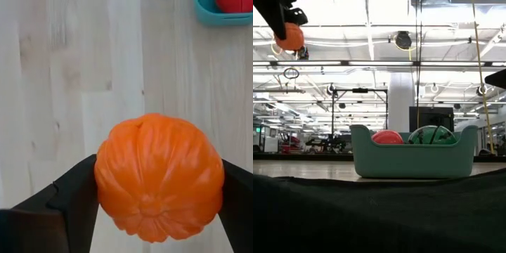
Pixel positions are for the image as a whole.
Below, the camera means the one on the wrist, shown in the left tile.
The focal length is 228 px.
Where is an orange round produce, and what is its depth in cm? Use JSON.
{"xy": [157, 178], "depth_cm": 7.2}
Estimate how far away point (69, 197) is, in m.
0.067
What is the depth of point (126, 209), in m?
0.075
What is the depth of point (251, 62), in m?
0.307
